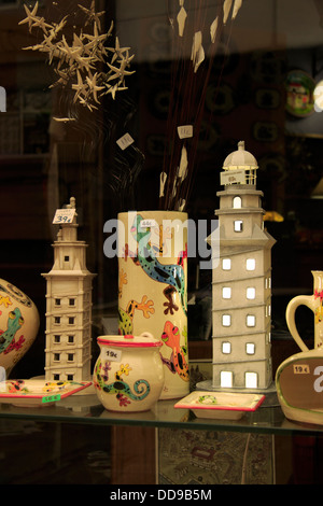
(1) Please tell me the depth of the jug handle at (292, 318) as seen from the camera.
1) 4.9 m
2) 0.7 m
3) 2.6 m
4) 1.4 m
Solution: 4) 1.4 m
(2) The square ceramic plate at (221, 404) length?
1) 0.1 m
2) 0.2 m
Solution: 1) 0.1 m
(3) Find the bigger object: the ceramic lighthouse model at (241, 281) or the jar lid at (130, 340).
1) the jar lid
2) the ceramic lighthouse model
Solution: 2) the ceramic lighthouse model
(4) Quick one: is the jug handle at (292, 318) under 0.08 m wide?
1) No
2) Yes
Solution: 2) Yes
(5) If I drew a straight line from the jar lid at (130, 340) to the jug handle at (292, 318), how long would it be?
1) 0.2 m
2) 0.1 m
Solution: 1) 0.2 m
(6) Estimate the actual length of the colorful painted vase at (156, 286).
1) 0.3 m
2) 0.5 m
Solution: 1) 0.3 m
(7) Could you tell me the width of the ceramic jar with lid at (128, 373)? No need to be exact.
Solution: 0.1 m
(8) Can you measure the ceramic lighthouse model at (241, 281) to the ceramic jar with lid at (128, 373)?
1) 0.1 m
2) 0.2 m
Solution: 2) 0.2 m
